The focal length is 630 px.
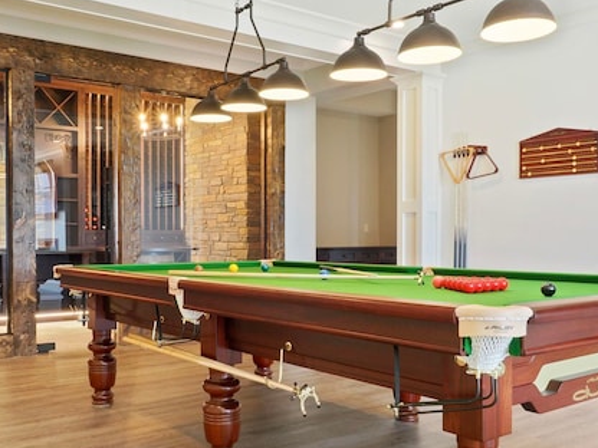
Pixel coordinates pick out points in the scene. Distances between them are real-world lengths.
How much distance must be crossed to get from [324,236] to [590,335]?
265 inches

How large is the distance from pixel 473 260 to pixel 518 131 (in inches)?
49.9

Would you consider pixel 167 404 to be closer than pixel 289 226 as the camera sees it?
Yes

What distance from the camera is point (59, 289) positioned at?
5925 mm

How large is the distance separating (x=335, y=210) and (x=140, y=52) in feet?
12.2

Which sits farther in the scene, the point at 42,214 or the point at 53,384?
the point at 42,214

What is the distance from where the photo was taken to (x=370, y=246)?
29.5 feet

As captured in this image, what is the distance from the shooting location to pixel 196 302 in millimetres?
2699

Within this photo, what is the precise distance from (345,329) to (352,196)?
6.98 m

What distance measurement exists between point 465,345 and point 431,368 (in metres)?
0.30

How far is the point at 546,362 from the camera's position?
1954 millimetres

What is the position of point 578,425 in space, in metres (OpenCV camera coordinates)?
(1.50, 1.09, 3.42)

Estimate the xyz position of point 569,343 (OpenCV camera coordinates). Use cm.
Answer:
(77, 34, 182)

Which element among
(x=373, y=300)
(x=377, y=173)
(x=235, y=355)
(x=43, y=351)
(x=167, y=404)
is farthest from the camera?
(x=377, y=173)

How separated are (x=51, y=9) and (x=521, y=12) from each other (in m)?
3.72

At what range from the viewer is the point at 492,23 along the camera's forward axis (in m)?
2.65

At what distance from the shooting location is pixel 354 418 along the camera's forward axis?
11.5 ft

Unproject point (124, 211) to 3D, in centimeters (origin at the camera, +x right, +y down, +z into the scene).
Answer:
(-166, -11, 592)

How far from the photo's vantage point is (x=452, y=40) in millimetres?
2877

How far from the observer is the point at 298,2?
5110 millimetres

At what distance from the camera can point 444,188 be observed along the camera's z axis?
6.37 meters

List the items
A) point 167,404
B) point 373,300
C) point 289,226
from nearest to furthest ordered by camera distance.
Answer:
point 373,300, point 167,404, point 289,226

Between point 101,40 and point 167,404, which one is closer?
point 167,404
